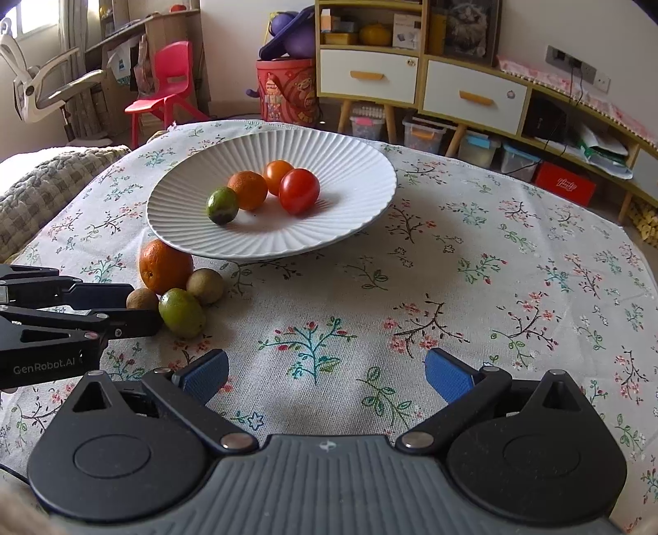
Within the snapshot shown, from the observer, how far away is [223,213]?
0.222 meters

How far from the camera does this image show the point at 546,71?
782 mm

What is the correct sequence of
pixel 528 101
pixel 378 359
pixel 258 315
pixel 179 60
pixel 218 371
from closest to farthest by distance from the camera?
pixel 218 371 → pixel 378 359 → pixel 258 315 → pixel 528 101 → pixel 179 60

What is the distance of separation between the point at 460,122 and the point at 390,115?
26.7cm

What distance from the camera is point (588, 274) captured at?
0.226 meters

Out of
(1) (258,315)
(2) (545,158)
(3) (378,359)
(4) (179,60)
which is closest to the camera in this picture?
(3) (378,359)

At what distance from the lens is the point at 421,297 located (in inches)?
8.04

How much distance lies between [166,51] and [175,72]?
131 millimetres

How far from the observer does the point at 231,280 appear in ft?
0.696

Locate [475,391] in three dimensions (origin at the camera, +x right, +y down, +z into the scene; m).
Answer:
(0.040, 0.030, 0.072)

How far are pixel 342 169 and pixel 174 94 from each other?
1.197 meters

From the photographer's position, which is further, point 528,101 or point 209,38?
point 209,38

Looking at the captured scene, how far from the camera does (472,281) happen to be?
0.216 m

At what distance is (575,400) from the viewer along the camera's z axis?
2.29 inches

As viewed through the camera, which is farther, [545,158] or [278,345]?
[545,158]

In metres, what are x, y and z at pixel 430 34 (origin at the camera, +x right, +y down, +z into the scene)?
(0.371, -0.874, 0.784)

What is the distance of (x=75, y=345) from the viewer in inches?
3.89

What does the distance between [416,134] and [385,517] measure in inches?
48.19

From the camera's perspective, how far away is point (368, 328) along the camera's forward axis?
0.185m

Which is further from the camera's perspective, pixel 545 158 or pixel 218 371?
pixel 545 158

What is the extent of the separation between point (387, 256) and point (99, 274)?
247mm

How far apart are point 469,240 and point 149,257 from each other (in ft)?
0.842

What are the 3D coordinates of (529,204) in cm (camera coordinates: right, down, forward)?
(24.4, -9.0, 30.2)
